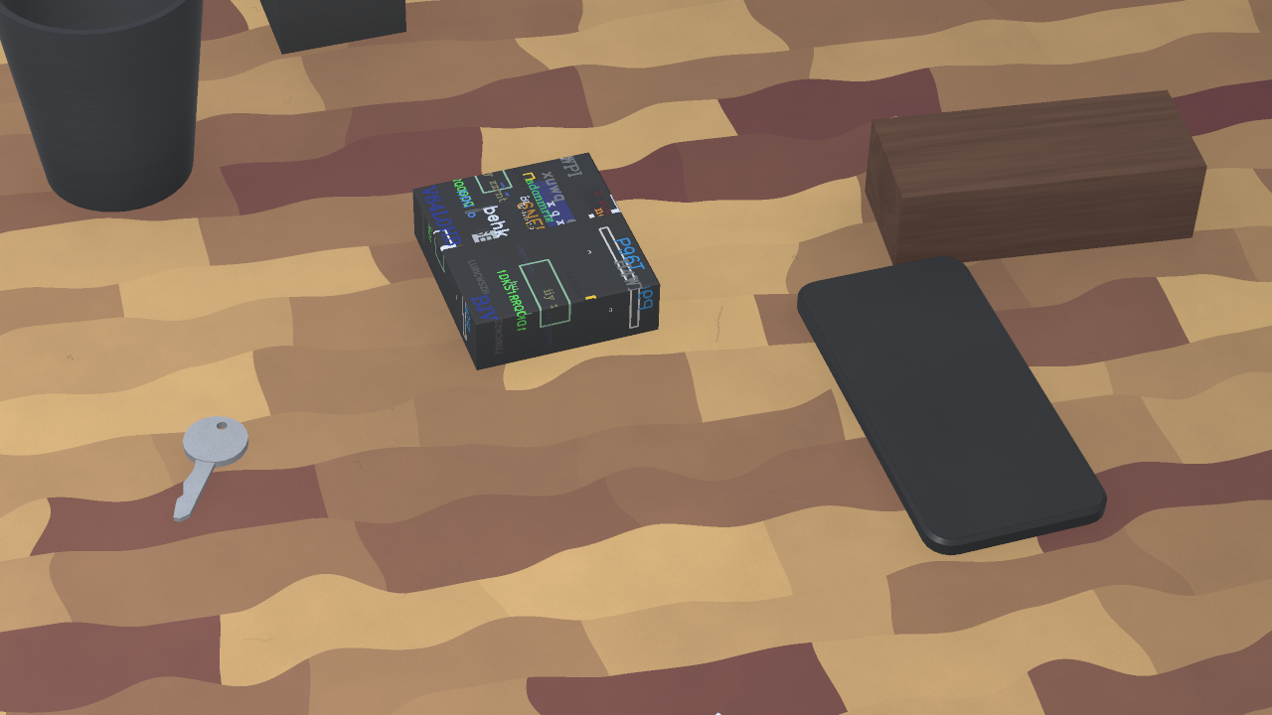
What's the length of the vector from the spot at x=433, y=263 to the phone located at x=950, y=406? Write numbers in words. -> Twenty-one centimetres
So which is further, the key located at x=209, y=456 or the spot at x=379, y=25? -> The spot at x=379, y=25
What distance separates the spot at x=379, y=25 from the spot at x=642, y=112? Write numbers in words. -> Thirteen centimetres
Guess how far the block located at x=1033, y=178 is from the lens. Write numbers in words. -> One hundred eleven centimetres
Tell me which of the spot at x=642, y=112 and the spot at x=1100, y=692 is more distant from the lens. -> The spot at x=642, y=112
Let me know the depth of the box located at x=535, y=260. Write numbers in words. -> One hundred nine centimetres
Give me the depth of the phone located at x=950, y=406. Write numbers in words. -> One hundred six centimetres
